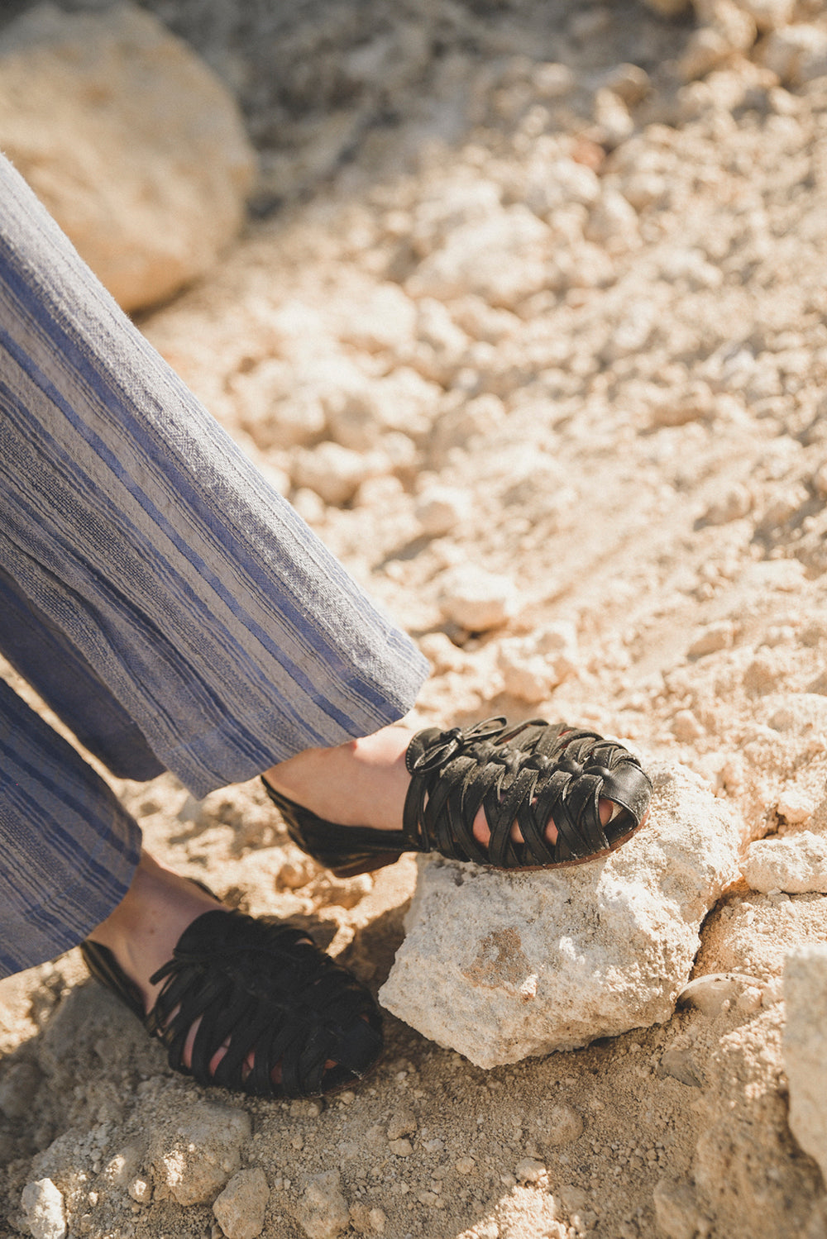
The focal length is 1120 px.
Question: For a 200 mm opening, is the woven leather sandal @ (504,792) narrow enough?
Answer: yes

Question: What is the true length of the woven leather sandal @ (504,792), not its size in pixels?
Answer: I'd put the woven leather sandal @ (504,792) at 233 mm.

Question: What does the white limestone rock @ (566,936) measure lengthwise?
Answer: 233 mm, roughly.

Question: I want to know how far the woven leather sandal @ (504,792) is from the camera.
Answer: Estimated at 712 mm.

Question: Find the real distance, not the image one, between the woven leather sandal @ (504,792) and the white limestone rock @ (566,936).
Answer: The distance is about 95 mm.

